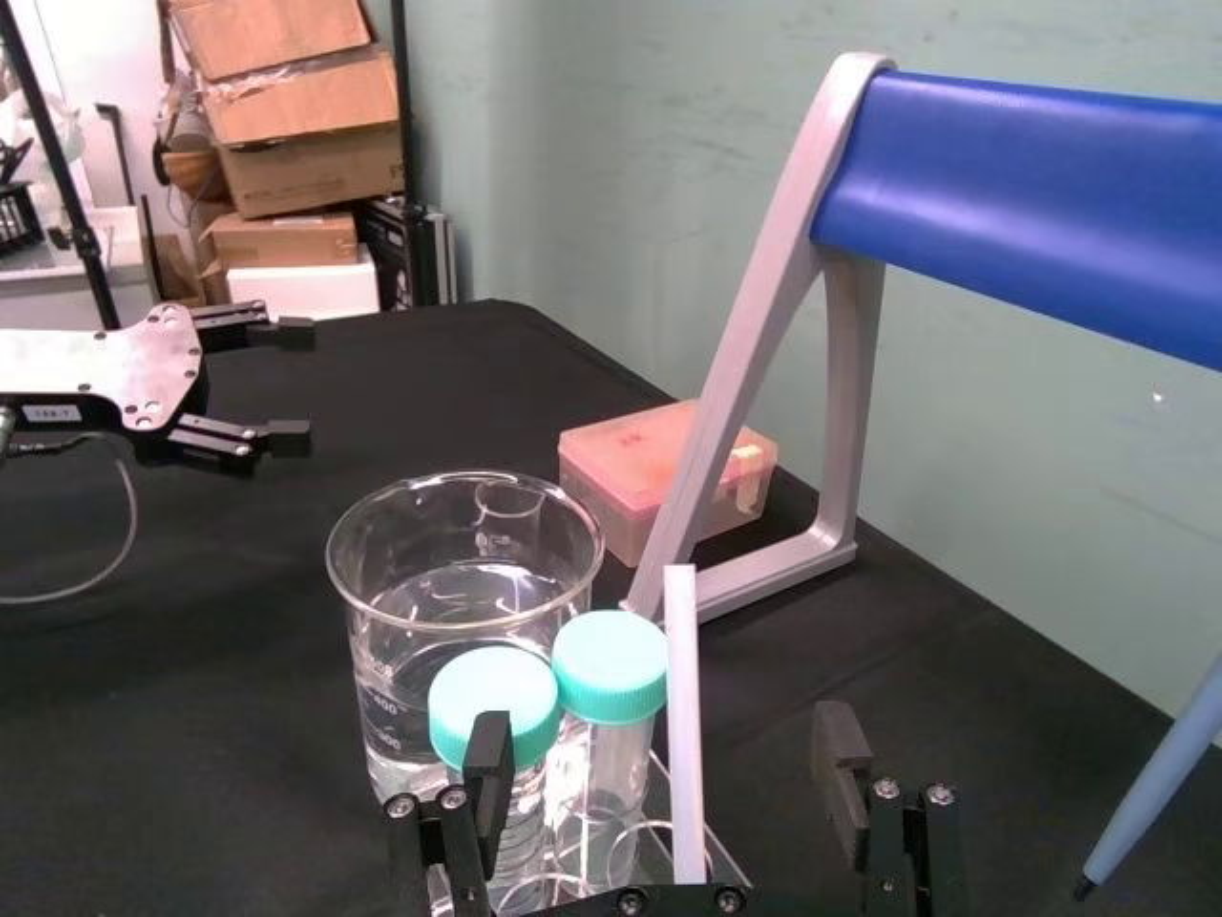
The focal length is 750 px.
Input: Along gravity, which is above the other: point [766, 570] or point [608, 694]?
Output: point [608, 694]
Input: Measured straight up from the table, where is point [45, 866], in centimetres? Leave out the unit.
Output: 0.0
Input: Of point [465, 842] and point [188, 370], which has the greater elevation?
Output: point [465, 842]
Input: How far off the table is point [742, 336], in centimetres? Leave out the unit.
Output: 16.1
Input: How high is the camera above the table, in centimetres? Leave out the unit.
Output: 27.4
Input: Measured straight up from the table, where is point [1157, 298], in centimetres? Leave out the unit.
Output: 21.7
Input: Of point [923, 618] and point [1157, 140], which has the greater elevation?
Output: point [1157, 140]
